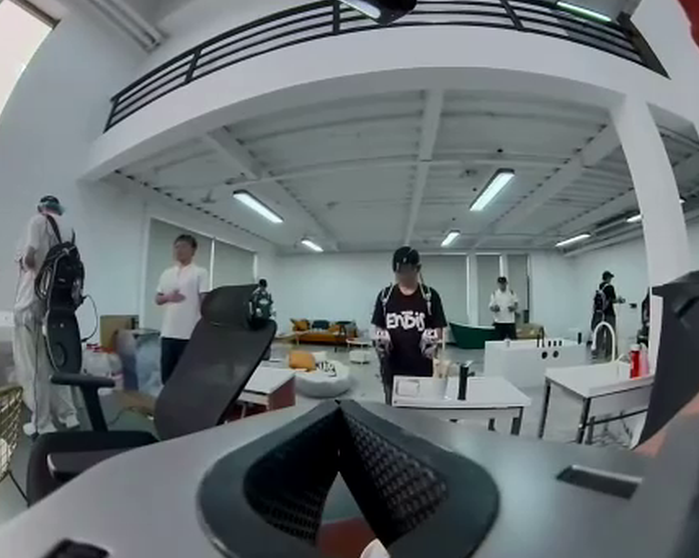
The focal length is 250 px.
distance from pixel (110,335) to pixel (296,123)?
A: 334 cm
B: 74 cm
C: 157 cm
A: 334 cm
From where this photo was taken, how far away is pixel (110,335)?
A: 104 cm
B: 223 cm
B: 223 cm
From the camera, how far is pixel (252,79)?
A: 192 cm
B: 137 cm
B: 137 cm
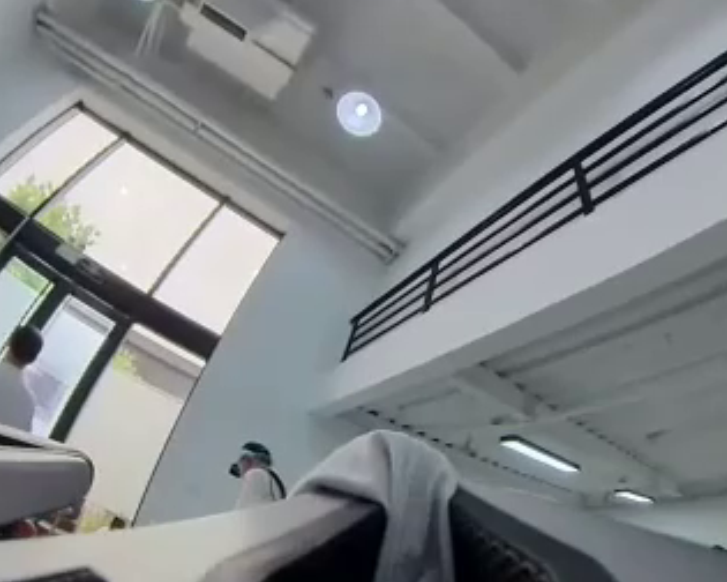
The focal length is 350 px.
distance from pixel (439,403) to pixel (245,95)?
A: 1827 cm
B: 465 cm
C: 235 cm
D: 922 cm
B: 465 cm
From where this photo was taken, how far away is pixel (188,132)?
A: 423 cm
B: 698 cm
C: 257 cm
A: 423 cm
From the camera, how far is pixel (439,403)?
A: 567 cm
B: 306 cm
B: 306 cm
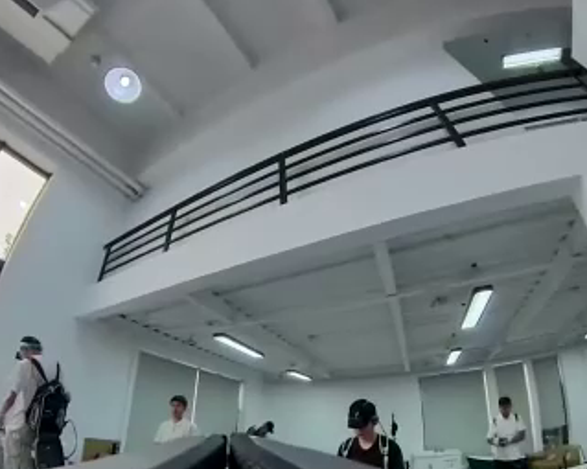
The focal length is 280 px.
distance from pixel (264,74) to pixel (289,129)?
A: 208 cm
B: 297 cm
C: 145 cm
C: 145 cm
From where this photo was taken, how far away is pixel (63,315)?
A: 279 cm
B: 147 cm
A: 279 cm
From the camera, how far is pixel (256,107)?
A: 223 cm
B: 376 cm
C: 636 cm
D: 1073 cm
B: 376 cm
